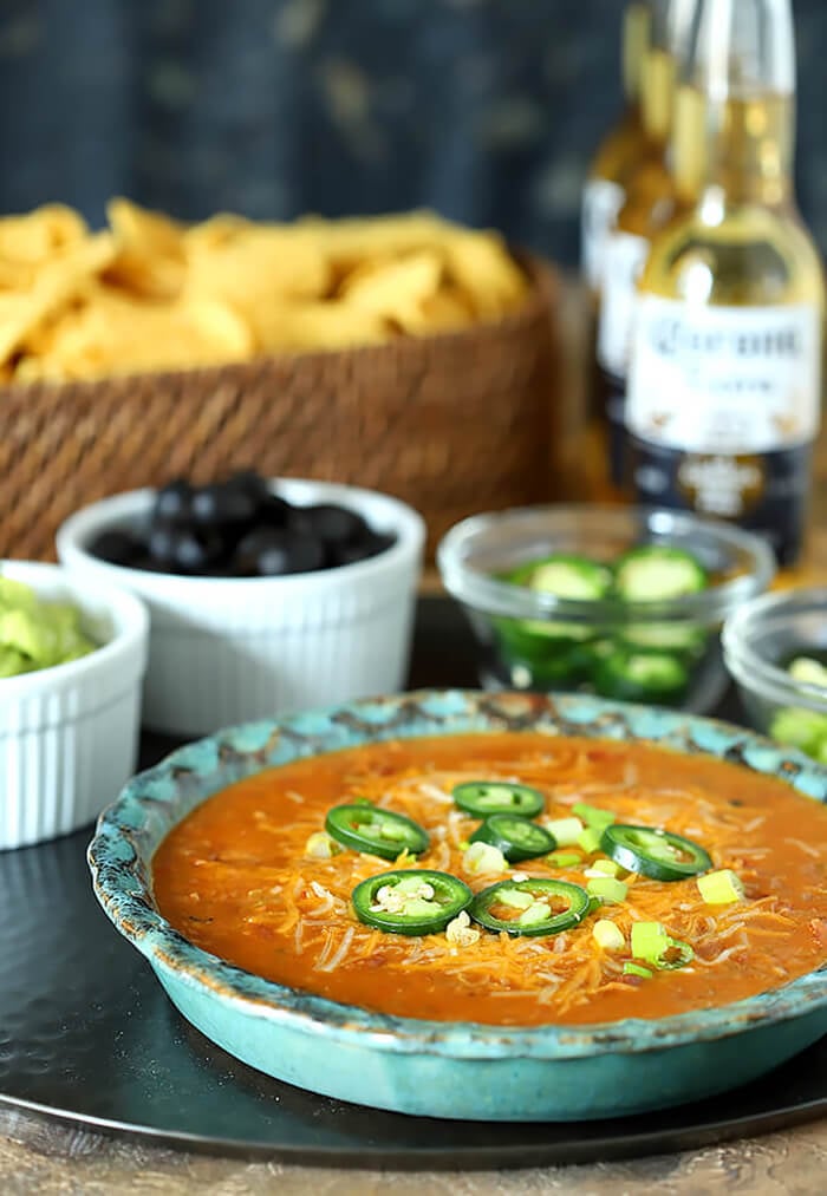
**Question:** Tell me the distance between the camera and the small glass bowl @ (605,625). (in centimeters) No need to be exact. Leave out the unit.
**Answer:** 72

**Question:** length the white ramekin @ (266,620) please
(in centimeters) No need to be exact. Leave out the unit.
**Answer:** 9

